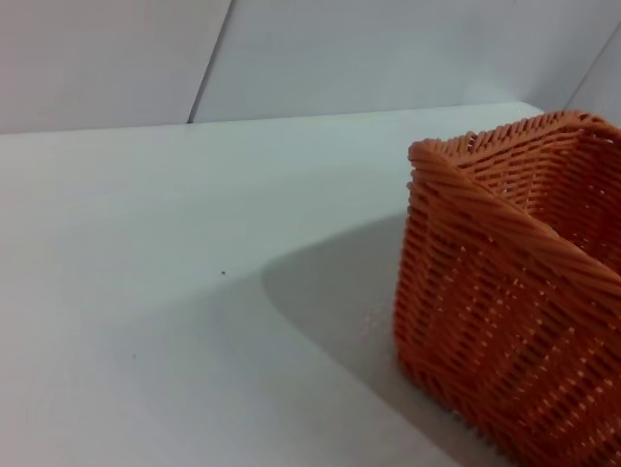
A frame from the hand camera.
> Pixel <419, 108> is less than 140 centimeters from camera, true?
Yes
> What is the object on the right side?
A reddish-brown woven basket.
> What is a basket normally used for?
It is used for holding or carrying things.
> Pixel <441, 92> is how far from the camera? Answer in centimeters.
71.3 centimeters
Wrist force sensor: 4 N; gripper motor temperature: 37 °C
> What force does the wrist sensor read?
The wrist sensor reads 4 N.
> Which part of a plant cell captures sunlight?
The chloroplast.
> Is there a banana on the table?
No, there is no banana on the table.
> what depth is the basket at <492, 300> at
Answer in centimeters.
28.7 centimeters
